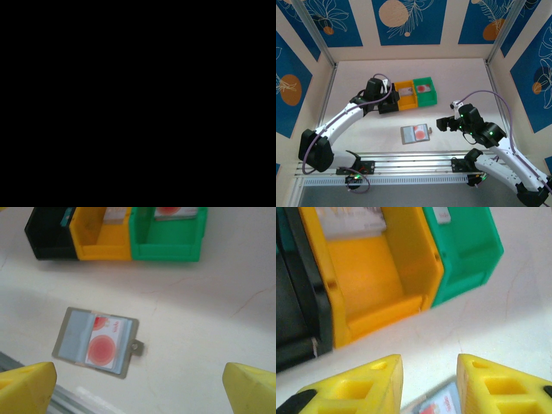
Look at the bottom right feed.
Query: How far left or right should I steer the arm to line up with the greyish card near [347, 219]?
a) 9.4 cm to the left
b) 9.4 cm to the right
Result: a
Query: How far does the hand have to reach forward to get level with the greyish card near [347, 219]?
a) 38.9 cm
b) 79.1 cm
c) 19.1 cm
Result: c
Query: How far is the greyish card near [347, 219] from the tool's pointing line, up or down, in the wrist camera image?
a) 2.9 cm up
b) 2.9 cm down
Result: a
